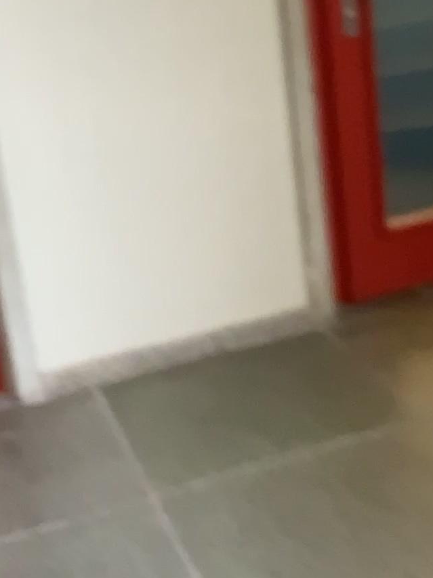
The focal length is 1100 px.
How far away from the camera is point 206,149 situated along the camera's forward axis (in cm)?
312

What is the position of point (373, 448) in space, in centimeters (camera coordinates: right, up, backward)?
(38, -39, -277)

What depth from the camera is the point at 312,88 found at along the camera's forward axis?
10.5 ft

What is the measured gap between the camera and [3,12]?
279 cm

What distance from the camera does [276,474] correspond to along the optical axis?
8.88ft

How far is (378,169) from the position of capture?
338 centimetres

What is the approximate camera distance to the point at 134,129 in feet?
9.91

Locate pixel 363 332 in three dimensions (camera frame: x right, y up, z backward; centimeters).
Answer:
(44, -13, -337)

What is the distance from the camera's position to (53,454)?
9.53ft

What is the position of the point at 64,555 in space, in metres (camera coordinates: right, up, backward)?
(-0.34, -0.59, -2.50)

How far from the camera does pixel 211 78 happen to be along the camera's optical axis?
120 inches

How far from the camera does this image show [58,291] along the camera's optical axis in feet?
10.2
